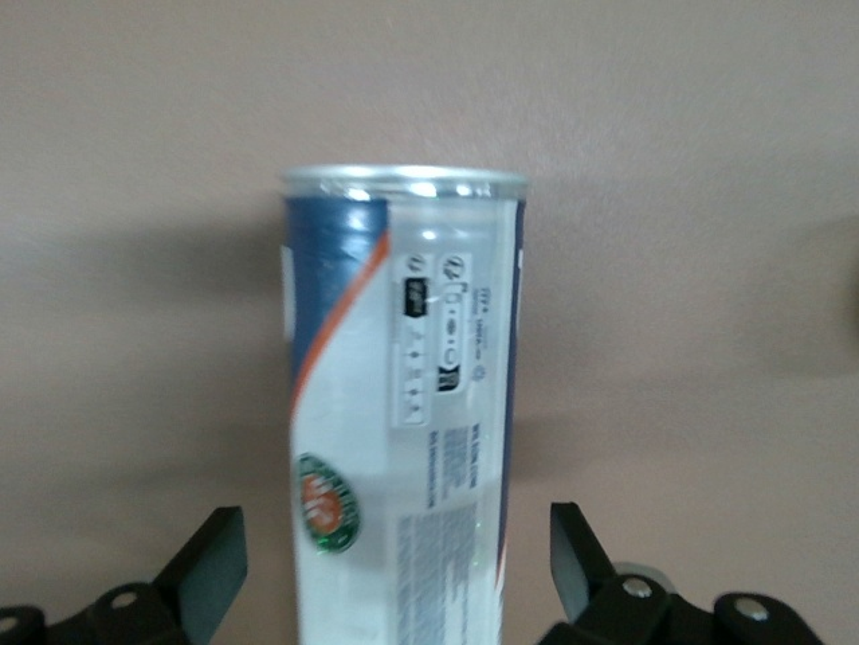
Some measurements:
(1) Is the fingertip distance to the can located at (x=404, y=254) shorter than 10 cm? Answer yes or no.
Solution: yes
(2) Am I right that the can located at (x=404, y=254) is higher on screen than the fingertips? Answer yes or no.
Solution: yes
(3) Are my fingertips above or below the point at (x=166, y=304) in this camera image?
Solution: below
